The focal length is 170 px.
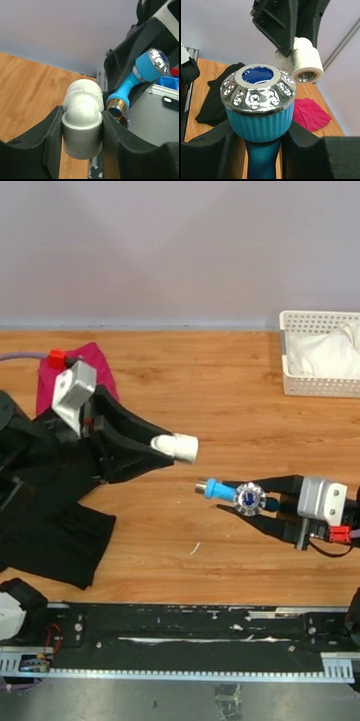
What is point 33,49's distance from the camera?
84.3 cm

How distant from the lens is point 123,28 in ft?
2.446

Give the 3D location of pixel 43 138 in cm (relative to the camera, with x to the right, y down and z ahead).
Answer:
(-2.2, 2.3, 7.7)

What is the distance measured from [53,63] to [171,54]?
726 millimetres

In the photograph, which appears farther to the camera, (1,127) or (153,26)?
(1,127)

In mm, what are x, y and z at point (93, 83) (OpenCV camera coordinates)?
(4, -6, 156)

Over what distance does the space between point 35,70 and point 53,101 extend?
20.4cm

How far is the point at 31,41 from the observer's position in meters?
0.813

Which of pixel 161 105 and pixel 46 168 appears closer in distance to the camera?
pixel 46 168

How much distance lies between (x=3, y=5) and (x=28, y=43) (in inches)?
7.54

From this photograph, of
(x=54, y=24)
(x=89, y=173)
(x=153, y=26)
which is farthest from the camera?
(x=54, y=24)

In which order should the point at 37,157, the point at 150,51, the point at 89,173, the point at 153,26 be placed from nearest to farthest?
the point at 37,157, the point at 150,51, the point at 153,26, the point at 89,173

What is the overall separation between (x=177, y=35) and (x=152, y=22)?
5.0cm

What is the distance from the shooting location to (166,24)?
240 mm

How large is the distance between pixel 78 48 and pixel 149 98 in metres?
0.439

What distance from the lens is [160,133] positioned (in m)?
0.703

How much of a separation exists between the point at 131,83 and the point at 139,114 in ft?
1.867

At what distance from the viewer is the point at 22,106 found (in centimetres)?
60.6

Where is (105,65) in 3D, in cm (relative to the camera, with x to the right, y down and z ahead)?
(2.5, -3.9, 27.0)

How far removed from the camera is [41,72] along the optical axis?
0.769m

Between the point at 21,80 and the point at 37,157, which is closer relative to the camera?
the point at 37,157

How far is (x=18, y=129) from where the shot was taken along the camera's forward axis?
21.16 inches

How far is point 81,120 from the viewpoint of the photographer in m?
0.121
